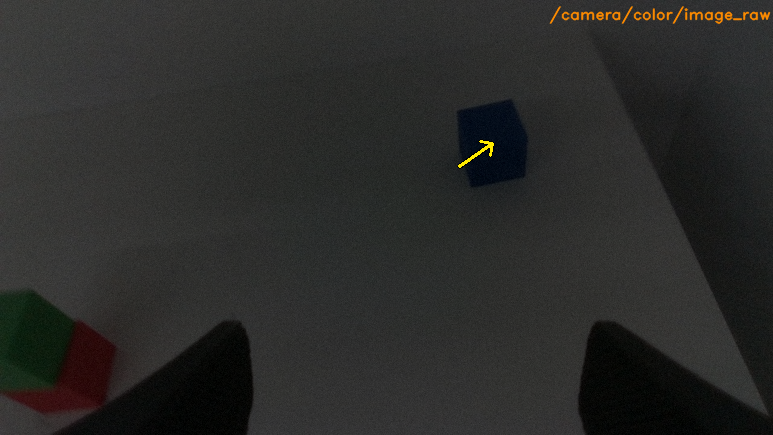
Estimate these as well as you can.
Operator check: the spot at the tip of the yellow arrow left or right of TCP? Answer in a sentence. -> The answer is right.
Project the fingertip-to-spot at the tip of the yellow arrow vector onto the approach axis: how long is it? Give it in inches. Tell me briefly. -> Approx. 14.1 inches.
